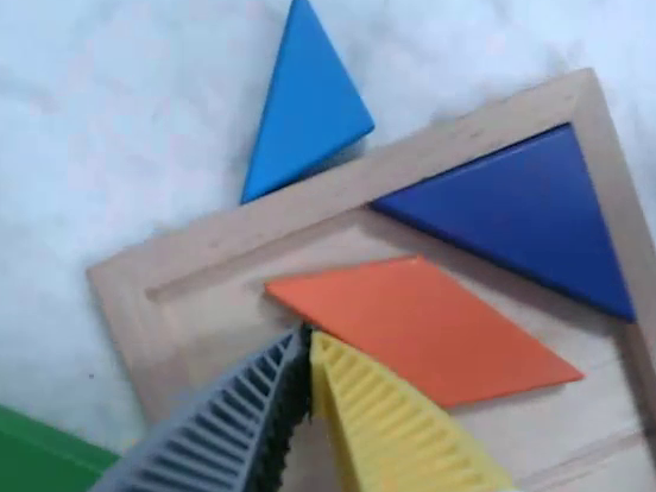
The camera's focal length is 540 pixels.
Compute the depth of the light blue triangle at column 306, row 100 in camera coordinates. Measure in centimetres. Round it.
Estimated at 12 centimetres.
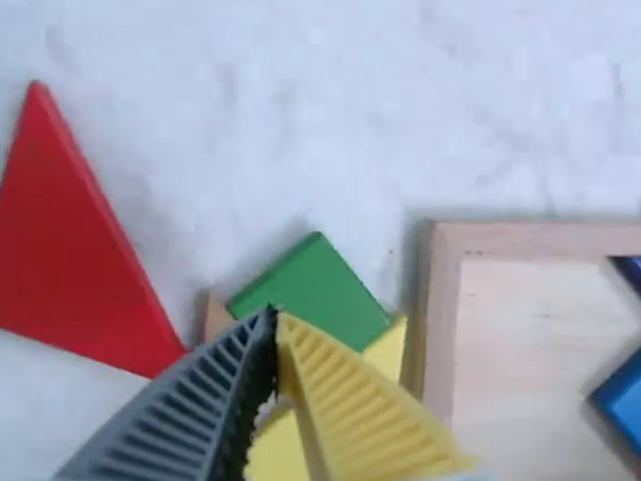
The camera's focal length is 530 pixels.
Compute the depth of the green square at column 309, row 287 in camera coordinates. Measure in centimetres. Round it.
Estimated at 15 centimetres.
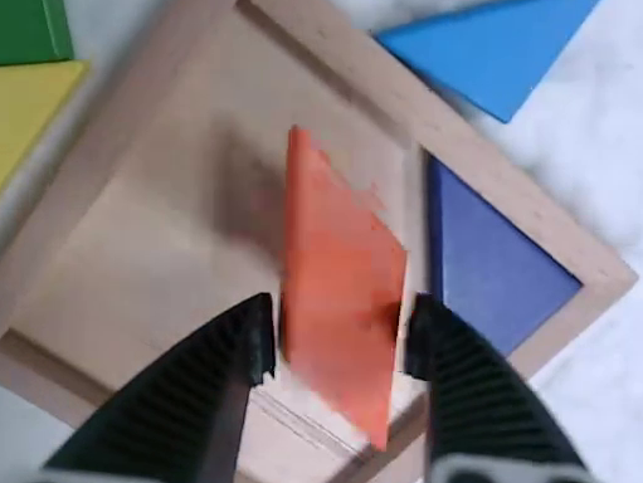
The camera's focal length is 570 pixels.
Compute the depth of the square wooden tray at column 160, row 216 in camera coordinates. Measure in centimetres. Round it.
Estimated at 14 centimetres.
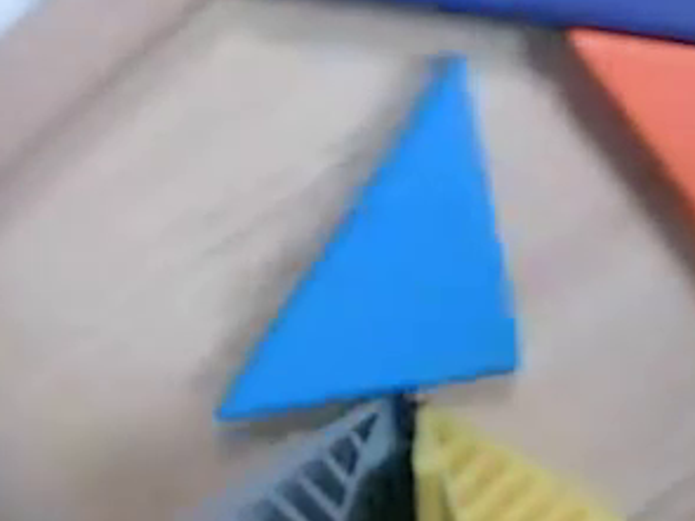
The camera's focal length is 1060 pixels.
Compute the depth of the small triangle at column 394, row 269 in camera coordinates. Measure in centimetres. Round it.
Estimated at 11 centimetres.
